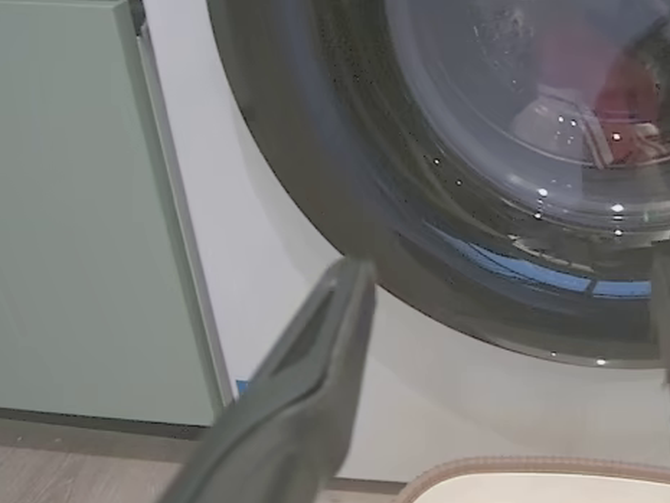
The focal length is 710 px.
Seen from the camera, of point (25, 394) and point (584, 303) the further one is point (25, 394).
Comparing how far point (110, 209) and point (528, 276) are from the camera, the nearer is point (528, 276).
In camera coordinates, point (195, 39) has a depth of 46.7 centimetres.
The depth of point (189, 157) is 52.3 centimetres.
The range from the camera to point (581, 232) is 47.4 centimetres.
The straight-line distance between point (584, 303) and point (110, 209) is 35.2 centimetres.
